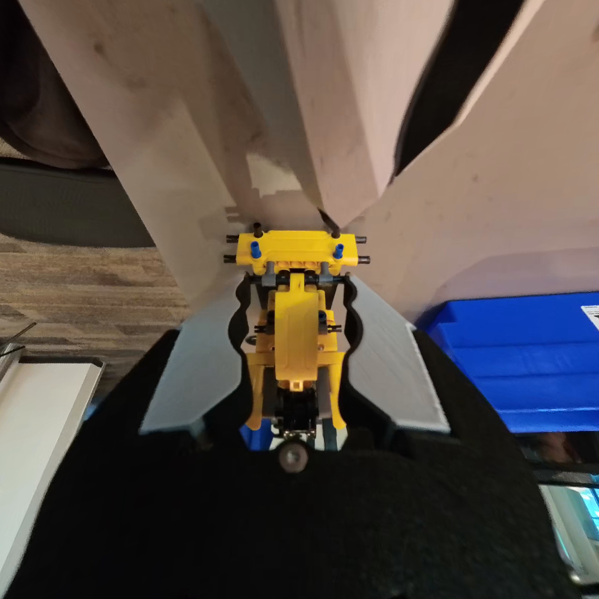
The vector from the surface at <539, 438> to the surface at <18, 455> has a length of 365 cm.
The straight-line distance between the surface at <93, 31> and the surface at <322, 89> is 12 cm.
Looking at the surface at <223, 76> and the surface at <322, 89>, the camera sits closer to the surface at <322, 89>.
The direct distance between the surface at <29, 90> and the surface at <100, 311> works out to 202 cm.
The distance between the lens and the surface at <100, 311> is 170 cm.
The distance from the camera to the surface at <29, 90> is 11 cm.
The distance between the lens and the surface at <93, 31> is 9 cm.
